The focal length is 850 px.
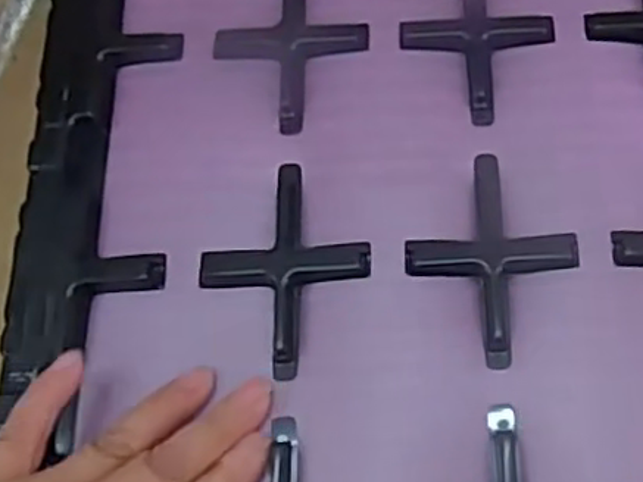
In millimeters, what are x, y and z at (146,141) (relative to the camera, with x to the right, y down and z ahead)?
(-71, -42, 374)

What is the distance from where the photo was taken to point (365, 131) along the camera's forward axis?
0.36m

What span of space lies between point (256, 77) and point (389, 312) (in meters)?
0.12

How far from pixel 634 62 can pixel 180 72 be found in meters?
0.20

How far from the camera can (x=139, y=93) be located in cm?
38.2

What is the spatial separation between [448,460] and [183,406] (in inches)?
3.84

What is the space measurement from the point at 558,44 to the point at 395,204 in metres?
0.10

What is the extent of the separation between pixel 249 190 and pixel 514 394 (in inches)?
5.32

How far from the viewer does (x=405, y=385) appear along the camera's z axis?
0.32 m

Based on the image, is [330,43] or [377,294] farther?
[330,43]

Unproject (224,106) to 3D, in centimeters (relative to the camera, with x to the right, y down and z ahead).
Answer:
(-3.9, -5.7, 37.2)

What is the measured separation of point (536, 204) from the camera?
1.087 feet

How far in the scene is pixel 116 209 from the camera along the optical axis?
36.4 centimetres

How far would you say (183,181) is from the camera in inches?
14.30

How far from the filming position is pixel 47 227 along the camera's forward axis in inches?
14.02

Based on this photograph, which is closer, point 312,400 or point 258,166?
point 312,400

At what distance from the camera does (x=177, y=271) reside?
34.7cm

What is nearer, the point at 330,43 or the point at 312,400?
the point at 312,400

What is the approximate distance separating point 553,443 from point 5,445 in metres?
0.19

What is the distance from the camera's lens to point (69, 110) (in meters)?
0.37

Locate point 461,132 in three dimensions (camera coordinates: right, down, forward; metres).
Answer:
(0.060, -0.045, 0.350)
